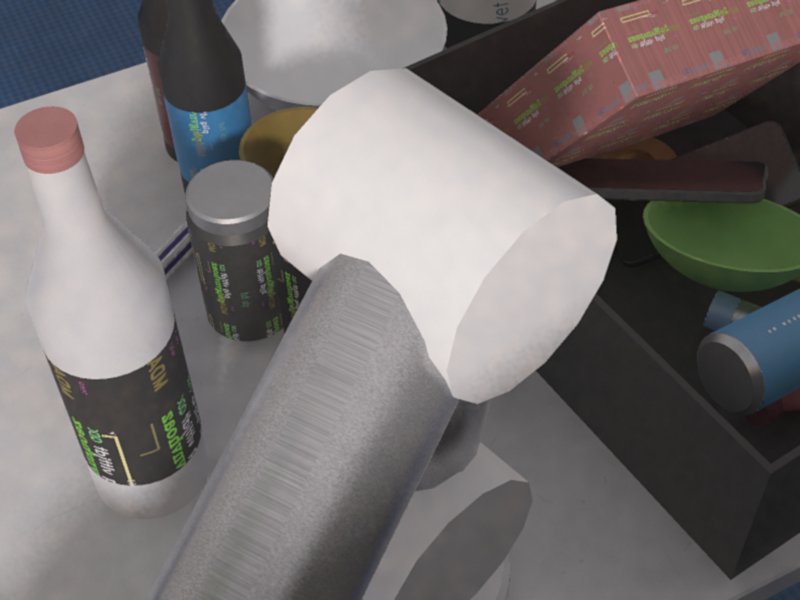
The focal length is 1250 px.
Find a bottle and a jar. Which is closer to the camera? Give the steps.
Bottle: at (109, 332), depth ≈ 66.5 cm
Jar: at (234, 249), depth ≈ 81.9 cm
Comparison: 66.5 < 81.9
Closer: bottle
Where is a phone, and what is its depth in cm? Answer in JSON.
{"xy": [671, 179], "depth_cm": 86.5}
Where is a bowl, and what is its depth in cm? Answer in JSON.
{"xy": [328, 43], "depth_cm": 111.1}
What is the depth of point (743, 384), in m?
0.733
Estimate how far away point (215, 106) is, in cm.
88.6
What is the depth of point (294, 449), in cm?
51.0
